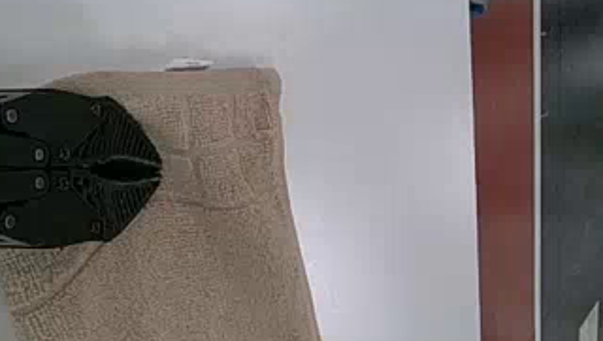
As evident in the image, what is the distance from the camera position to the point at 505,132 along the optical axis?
216.9 centimetres

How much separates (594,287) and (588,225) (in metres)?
0.597

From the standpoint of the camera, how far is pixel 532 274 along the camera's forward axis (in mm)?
2578

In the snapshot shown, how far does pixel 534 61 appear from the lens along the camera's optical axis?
7.548 ft

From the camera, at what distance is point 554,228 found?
273.5 centimetres

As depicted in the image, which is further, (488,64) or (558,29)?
(558,29)

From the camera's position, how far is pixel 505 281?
2346mm

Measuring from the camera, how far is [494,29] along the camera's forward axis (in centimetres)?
199.3

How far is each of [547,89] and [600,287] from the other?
2.013m

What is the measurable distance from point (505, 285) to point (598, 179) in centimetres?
145.6

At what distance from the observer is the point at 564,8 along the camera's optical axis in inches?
98.12

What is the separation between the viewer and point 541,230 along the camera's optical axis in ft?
8.508

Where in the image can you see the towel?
[193, 302]

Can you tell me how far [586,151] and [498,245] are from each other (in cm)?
129.8

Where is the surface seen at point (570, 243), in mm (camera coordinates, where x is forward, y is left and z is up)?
(2928, -1837, -505)

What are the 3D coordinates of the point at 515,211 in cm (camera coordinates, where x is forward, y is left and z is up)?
(232.6, -117.0, -22.8)

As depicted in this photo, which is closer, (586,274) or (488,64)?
(488,64)
